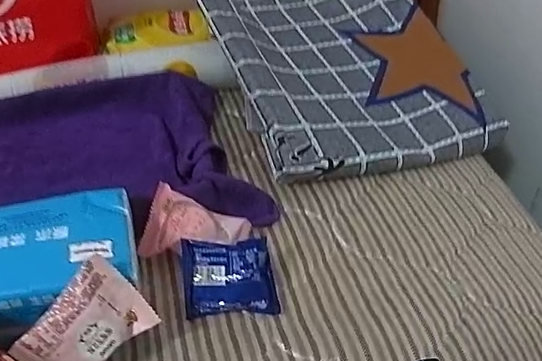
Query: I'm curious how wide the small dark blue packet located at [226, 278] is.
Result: Somewhere near 0.058 m.
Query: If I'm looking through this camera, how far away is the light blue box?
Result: Somewhere near 0.279 m.
